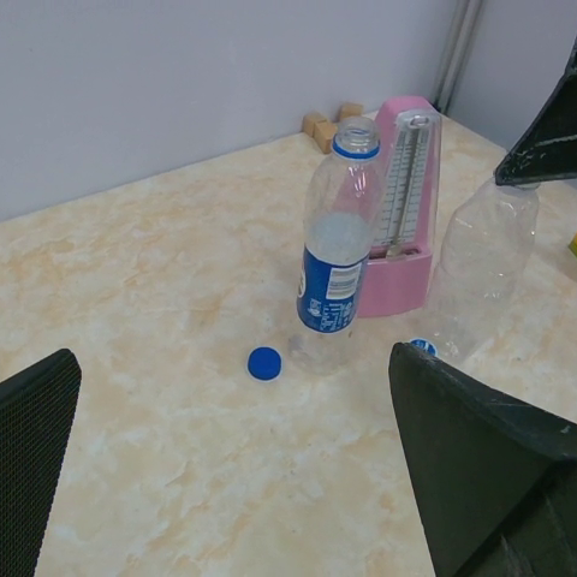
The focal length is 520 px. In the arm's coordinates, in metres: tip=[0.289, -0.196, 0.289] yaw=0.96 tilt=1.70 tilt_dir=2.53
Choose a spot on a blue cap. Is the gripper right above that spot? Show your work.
Blue cap: pixel (265, 362)
Going straight down, the gripper lands: below the image
Offset right in the image ≈ 0.029 m
Offset up in the image ≈ 0.207 m
Image right, in the arm's axes = (cos(yaw), sin(yaw)) = (cos(0.96), sin(0.96)) = (0.574, 0.819)
Image up, in the arm's axes = (-sin(yaw), cos(yaw)) = (-0.819, 0.574)
Move = offset right * image right + offset up * image up = 0.029 * (0.574, 0.819) + 0.207 * (-0.819, 0.574) = (-0.153, 0.143) m
Goal = tip + move = (0.289, -0.196) + (-0.153, 0.143) = (0.136, -0.053) m
Distance to move = sqrt((-0.153)^2 + 0.143^2) = 0.209 m
Lined up (within 0.02 m)? 0.209 >= 0.02, so no
